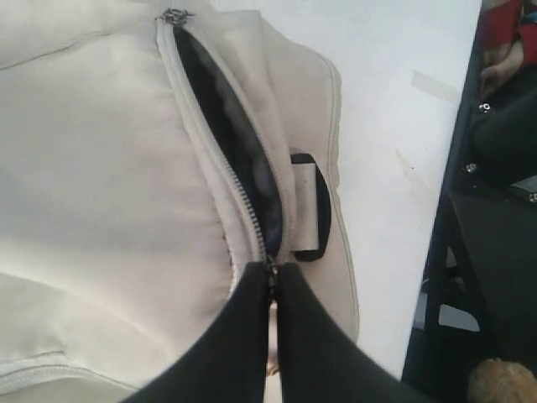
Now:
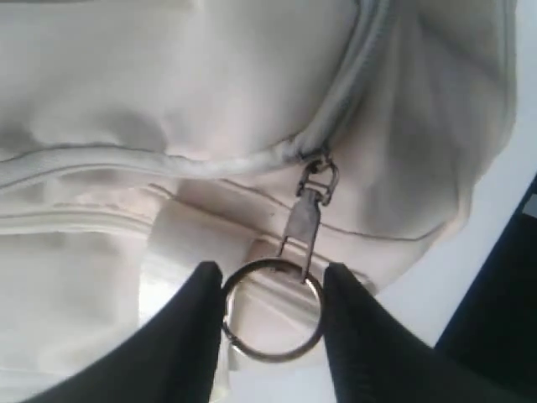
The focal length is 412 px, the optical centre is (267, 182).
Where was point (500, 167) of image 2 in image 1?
[385, 297]
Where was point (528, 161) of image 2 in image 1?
[406, 286]
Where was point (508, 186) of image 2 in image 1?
[397, 312]
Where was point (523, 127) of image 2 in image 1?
[393, 258]
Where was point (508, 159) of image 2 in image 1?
[390, 288]
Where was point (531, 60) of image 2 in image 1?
[382, 204]
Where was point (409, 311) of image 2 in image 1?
out of view
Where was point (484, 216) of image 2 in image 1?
[385, 345]
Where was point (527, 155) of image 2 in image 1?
[404, 281]
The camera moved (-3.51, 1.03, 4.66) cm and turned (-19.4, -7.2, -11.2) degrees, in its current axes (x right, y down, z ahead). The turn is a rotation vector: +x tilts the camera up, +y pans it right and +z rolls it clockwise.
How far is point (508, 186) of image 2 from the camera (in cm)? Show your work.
In image 1: (397, 312)
Lens distortion: small
Without the rotation = (397, 312) rotated by (19.4, 7.2, 11.2) degrees = (433, 199)
Shift in x = 433 - 508 = -75 px
Pixels from centre = 433 - 267 = 166 px
Depth = (focal length · move right - pixels from centre · move ahead) / shift = (412 · (-3.51) - 166 · 4.66) / (-75) = (-1446.12 - 773.56) / (-75) = -2219.68 / (-75) = 29.6 cm
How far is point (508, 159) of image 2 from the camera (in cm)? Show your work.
In image 1: (390, 288)
Lens distortion: small
Without the rotation = (390, 288) rotated by (19.4, 7.2, 11.2) degrees = (433, 175)
Shift in x = 433 - 508 = -75 px
Pixels from centre = 433 - 267 = 166 px
Depth = (focal length · move right - pixels from centre · move ahead) / shift = (412 · (-3.51) - 166 · 4.66) / (-75) = (-1446.12 - 773.56) / (-75) = -2219.68 / (-75) = 29.6 cm
